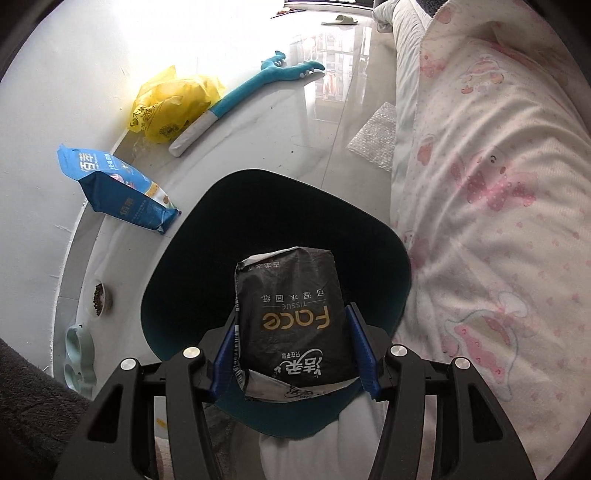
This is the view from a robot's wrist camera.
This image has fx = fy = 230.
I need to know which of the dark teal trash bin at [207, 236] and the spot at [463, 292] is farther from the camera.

the dark teal trash bin at [207, 236]

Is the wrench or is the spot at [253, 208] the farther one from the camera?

There isn't a wrench in this view.

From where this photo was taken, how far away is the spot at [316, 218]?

~22.6cm

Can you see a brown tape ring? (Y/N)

N

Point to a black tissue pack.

[291, 317]

